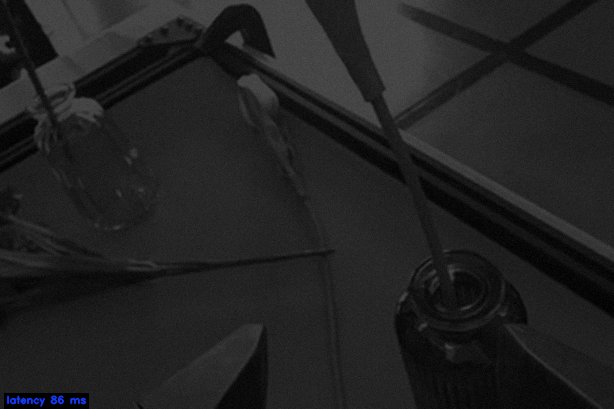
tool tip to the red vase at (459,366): 120 mm
